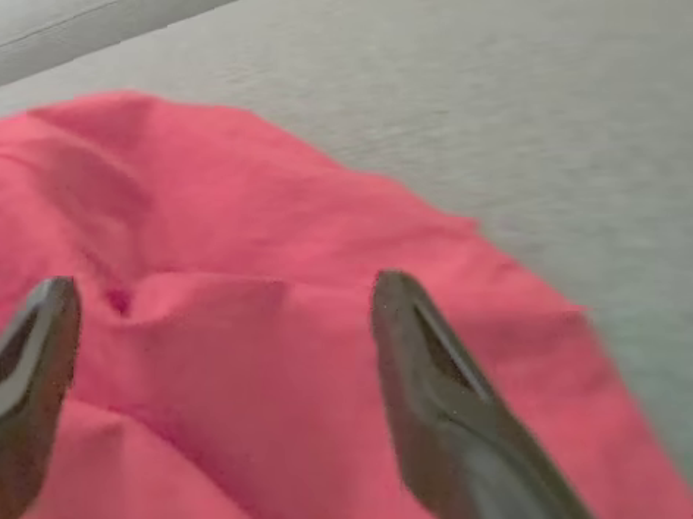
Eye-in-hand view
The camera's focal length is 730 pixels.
Prompt: How far away from the viewer does the spot at column 676, row 313 sit? In inches, please. Number only.
Response: 7.0

Prompt: How far away from the viewer does the spot at column 563, row 100 sit? In inches, please. Number only.
Response: 9.4

Prompt: How far away from the viewer does the spot at column 427, row 169 sit? In inches, please. Number only.
Response: 9.0

Prompt: How far away from the viewer does the spot at column 627, row 227 sit? In inches, please. Number only.
Response: 7.7

